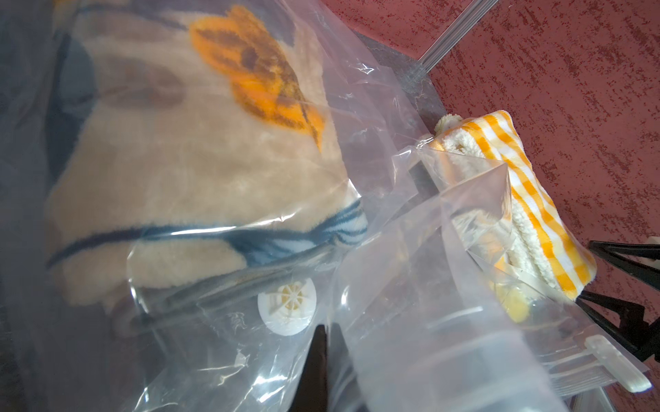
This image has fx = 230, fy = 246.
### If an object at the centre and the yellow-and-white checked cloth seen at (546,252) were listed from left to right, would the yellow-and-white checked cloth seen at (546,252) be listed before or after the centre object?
After.

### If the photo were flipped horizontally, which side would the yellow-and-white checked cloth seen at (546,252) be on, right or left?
Left.

